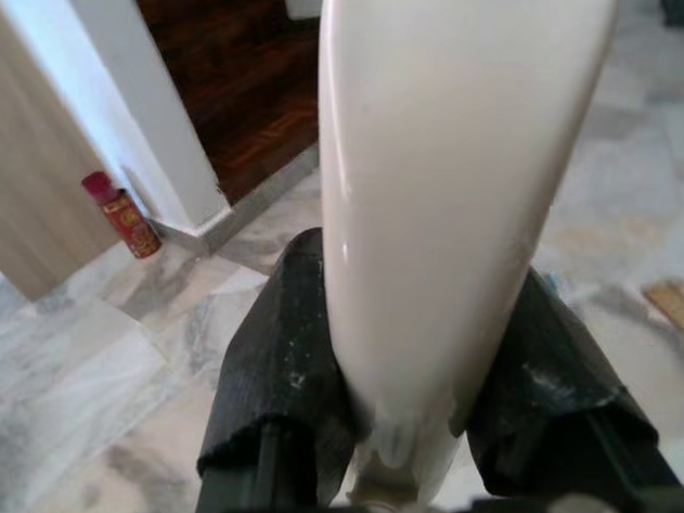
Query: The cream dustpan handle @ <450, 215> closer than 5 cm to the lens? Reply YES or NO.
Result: NO
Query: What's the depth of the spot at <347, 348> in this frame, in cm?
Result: The spot at <347, 348> sits about 6 cm away.
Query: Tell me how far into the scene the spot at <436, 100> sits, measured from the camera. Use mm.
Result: 68 mm from the camera.
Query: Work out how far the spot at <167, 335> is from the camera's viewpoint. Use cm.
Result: About 119 cm from the camera.
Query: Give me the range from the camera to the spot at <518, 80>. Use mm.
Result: Depth: 65 mm.
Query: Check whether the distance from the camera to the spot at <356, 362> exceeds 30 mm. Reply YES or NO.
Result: YES
